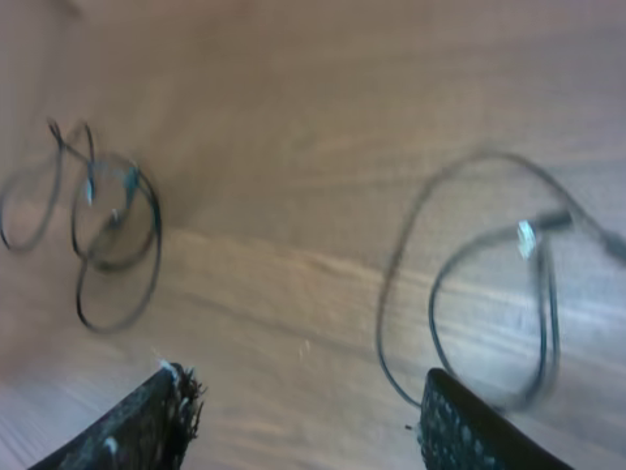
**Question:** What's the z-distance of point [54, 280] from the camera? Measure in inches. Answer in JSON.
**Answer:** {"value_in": 25.2}

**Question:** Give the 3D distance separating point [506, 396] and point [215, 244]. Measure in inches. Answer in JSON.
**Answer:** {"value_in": 12.8}

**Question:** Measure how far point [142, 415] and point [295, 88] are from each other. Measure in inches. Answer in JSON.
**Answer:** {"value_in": 17.7}

